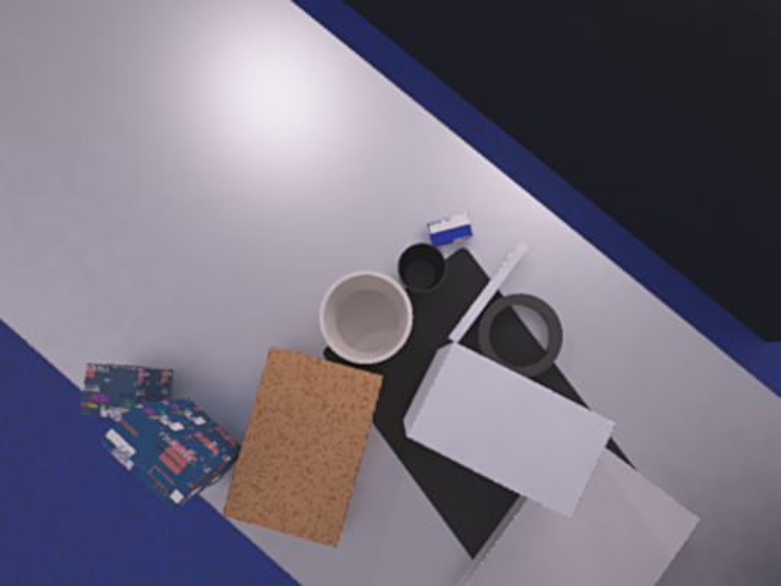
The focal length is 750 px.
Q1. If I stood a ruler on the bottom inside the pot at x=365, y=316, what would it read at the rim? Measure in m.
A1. 0.069

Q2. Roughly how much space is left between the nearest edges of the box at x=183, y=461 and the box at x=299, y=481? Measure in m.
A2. 0.006

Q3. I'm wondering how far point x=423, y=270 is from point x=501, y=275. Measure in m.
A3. 0.095

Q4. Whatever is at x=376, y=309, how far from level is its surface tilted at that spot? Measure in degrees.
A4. 0

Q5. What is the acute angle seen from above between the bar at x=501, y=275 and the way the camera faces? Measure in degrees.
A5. 39

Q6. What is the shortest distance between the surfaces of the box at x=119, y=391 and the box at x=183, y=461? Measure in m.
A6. 0.006

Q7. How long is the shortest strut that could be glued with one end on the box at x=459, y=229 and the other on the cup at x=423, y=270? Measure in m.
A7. 0.015

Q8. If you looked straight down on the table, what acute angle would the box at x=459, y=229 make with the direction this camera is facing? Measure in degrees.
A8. 77

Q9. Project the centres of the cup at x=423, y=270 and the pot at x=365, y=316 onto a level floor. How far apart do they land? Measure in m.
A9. 0.085

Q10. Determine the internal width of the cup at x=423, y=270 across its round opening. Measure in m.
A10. 0.054

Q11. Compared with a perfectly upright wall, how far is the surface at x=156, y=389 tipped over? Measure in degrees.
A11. 0

